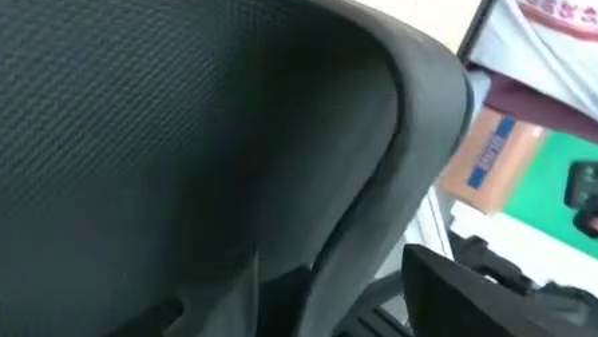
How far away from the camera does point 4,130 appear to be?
81mm

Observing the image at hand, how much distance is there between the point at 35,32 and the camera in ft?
0.259

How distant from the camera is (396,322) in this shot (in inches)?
10.75

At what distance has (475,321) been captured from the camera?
7.1 cm

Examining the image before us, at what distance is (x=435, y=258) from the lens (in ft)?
0.308

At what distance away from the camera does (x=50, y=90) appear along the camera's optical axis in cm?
8.4

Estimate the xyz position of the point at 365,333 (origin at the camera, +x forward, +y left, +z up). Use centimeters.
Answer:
(27.2, -4.2, -10.5)

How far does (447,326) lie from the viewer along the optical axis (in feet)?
0.265

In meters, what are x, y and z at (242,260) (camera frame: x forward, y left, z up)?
(0.091, 0.012, -0.019)

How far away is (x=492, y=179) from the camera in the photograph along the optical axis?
189.4 centimetres

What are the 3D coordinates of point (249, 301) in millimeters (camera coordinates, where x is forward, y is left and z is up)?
(89, 10, -28)

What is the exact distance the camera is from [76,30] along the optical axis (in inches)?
3.24
